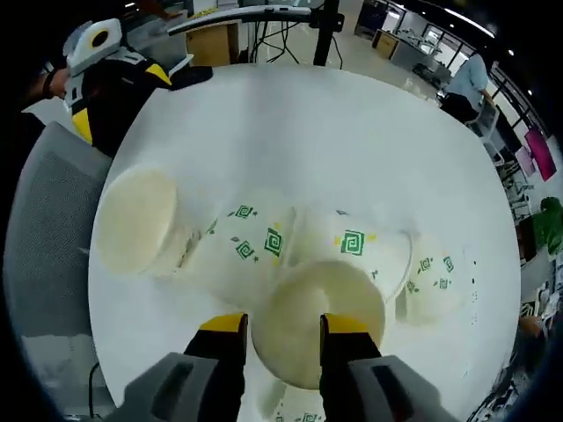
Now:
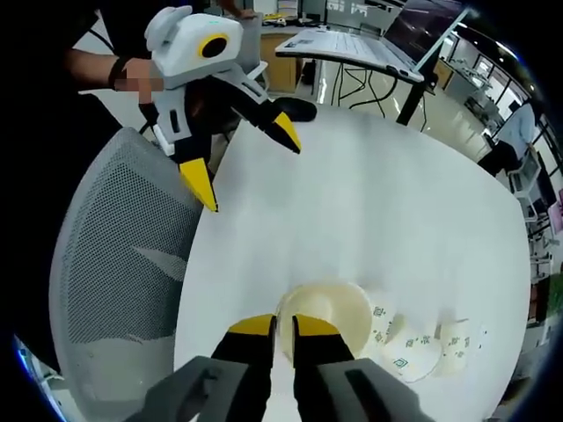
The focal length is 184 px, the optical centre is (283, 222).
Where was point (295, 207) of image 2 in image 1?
[177, 145]
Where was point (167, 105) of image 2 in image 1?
moved
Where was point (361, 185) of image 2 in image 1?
[249, 111]
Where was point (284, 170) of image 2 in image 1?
[174, 120]
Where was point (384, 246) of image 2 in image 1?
[279, 158]
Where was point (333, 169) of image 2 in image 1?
[221, 106]
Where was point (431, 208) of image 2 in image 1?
[348, 120]
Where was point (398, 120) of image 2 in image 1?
[314, 63]
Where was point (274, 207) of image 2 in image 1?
[160, 151]
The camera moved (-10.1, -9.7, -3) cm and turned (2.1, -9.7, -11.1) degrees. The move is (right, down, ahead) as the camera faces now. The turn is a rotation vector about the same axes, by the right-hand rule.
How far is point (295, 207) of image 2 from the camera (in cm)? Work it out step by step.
Same point in image 1: (177, 145)
Lens distortion: too large to triangulate
Depth ≈ 25.6 cm
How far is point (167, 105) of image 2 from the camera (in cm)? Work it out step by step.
Same point in image 1: it moved, so can't triangulate
Depth ≈ 11.2 cm
